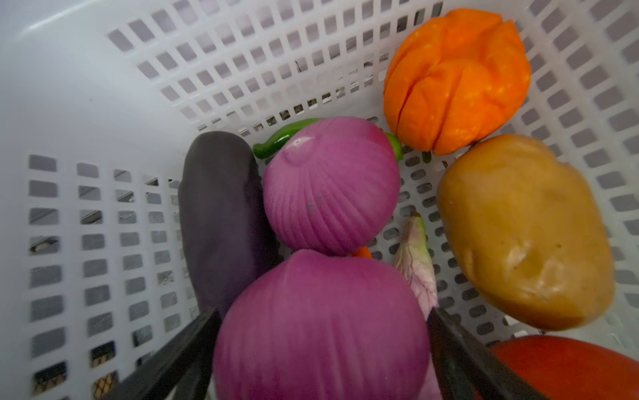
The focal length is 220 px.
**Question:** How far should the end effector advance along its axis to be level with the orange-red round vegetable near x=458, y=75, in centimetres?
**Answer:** 5.0 cm.

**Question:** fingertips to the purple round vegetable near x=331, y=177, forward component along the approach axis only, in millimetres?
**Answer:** 29 mm.

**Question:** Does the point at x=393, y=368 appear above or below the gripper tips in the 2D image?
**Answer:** Below.

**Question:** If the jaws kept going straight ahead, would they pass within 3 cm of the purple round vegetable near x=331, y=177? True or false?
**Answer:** False.

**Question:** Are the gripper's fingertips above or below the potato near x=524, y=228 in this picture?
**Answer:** Below.

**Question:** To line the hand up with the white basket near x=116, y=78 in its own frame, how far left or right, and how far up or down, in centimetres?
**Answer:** Left by 9.8 cm; up by 8.5 cm.

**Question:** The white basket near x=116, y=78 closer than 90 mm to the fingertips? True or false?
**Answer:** False.

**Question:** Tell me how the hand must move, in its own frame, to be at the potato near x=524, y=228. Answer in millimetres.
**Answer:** Right by 88 mm; up by 31 mm; forward by 17 mm.

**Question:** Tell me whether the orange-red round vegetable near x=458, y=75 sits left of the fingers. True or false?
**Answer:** False.

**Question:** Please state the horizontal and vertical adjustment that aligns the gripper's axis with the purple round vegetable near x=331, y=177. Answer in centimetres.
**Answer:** Right by 0.5 cm; up by 4.9 cm.

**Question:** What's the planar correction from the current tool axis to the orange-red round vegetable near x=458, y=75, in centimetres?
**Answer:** Right by 6.2 cm; up by 8.6 cm.

